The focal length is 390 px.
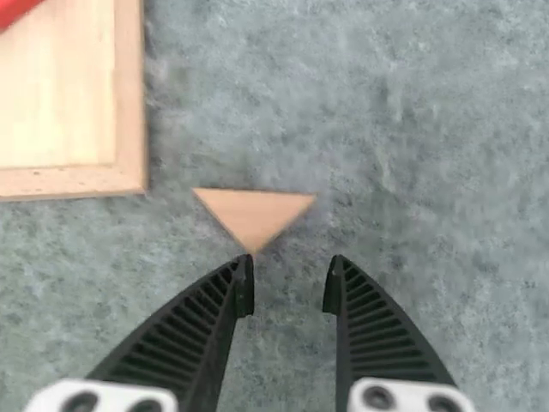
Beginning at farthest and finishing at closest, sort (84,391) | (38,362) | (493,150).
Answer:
(493,150) → (38,362) → (84,391)

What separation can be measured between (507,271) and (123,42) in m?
0.188

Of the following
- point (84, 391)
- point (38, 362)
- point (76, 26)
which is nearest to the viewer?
point (84, 391)

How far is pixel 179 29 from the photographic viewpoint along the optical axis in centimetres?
16.8

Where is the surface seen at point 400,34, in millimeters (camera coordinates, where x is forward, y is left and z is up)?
(183, -61, 78)

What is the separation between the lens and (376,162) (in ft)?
0.558

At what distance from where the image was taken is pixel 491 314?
0.543 ft

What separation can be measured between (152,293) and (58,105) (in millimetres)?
81

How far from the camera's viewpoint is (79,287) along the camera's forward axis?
14.3 cm

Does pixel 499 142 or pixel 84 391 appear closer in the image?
pixel 84 391

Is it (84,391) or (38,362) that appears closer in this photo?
(84,391)

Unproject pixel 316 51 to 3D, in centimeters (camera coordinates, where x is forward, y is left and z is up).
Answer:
(17.6, -2.1, 6.7)

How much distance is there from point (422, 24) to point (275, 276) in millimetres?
138

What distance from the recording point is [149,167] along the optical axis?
0.156 m

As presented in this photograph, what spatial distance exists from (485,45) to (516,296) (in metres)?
0.119

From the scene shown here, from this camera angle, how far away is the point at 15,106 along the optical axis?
148 mm

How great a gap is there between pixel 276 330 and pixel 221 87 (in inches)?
4.02

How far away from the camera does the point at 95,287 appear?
5.65 inches

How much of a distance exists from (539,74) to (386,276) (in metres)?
0.130

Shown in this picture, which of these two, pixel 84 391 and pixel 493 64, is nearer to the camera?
pixel 84 391

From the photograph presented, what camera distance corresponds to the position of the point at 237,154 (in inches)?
6.37

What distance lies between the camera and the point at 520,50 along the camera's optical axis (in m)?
0.192

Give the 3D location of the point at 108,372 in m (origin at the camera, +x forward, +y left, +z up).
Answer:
(0.079, 0.033, -0.035)
